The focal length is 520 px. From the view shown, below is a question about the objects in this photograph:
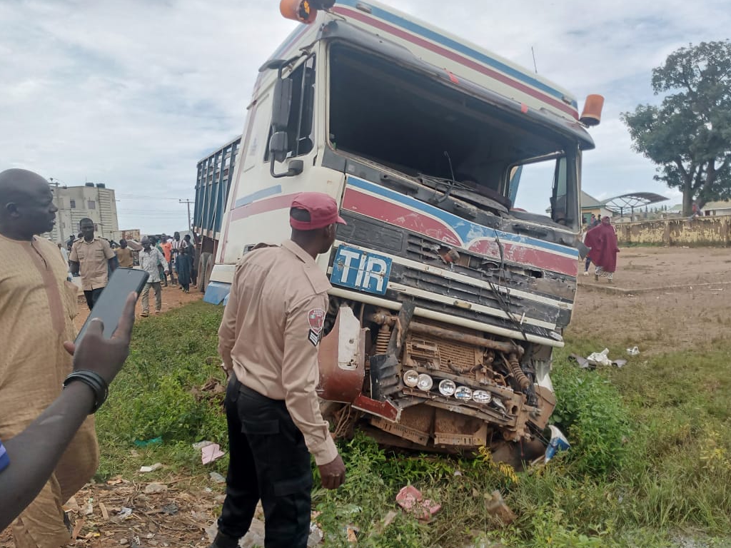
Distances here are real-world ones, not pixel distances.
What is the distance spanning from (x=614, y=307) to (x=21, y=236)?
9.15 m

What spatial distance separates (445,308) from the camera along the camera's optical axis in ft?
11.3

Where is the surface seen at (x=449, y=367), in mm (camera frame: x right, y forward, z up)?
(548, 3378, -614)

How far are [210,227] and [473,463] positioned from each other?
8371mm

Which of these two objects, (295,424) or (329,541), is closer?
(295,424)

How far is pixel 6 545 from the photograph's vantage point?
2.61 m

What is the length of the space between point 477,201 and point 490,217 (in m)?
0.16

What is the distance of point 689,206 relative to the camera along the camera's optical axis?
33361 millimetres

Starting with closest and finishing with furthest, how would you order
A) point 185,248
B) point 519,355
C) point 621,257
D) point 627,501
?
point 627,501
point 519,355
point 185,248
point 621,257

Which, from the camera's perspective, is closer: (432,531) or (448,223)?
(432,531)

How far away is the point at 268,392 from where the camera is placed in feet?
6.63

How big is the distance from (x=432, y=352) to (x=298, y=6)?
242 centimetres

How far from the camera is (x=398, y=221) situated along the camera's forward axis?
131 inches

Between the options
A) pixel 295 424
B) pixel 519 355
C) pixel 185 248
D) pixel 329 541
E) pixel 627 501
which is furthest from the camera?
pixel 185 248

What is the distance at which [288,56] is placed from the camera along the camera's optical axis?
4.21 meters

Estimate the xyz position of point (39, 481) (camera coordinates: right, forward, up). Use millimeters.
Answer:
(-665, 1055, -424)

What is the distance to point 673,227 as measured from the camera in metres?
21.3

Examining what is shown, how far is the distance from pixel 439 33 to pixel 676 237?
68.9 ft

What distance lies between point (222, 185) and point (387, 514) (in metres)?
7.66

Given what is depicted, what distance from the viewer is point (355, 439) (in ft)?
11.0

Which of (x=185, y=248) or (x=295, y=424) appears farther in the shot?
(x=185, y=248)

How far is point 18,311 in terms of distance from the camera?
199cm

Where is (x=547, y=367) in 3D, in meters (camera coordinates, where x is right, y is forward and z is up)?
(1.41, 3.99, -0.72)
